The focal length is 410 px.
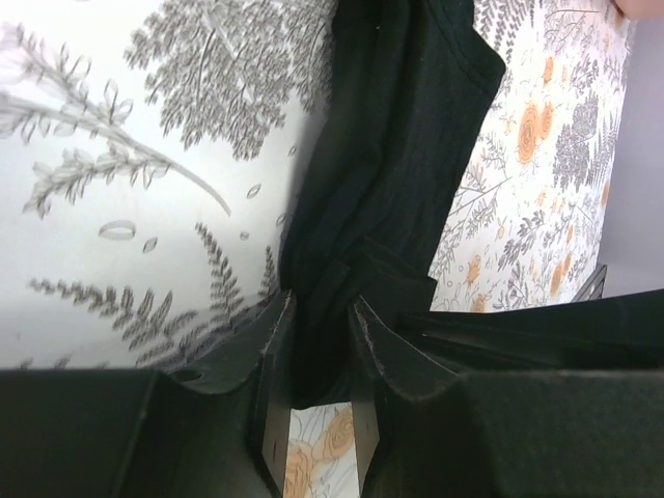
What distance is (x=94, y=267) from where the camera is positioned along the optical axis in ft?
0.332

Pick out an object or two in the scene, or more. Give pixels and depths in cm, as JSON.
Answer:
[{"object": "underwear", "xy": [399, 156], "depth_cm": 15.6}]

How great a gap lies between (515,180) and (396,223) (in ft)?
0.582

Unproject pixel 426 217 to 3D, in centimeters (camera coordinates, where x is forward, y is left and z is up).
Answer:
(19.2, -4.9, 1.7)

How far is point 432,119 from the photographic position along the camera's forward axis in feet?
0.582

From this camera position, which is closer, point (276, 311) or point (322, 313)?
point (276, 311)

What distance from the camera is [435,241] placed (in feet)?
0.663

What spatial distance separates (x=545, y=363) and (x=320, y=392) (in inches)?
3.17

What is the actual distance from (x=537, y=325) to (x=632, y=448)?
0.396ft

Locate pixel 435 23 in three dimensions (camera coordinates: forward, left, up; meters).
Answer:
(0.162, -0.045, 0.092)

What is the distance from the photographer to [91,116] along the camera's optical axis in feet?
0.310

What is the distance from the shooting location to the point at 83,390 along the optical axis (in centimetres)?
3.3

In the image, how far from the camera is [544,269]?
0.409m

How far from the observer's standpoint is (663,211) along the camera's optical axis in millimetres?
591

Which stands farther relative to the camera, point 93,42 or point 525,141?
point 525,141

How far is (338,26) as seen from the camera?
0.144m

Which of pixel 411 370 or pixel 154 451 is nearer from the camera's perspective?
pixel 154 451

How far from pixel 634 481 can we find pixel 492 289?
302 millimetres
